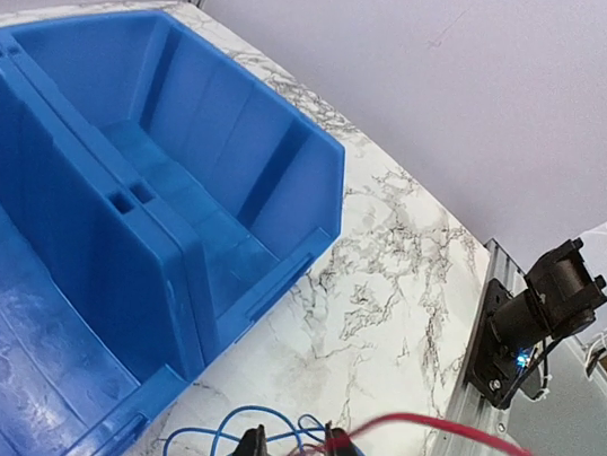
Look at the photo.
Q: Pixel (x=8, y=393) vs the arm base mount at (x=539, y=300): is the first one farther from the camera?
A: Nope
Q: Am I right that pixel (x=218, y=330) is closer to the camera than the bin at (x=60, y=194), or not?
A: Nope
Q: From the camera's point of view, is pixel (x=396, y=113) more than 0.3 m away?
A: Yep
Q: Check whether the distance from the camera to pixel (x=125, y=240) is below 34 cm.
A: Yep
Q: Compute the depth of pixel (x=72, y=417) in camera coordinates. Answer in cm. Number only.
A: 16.1
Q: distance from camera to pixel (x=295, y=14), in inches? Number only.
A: 23.6
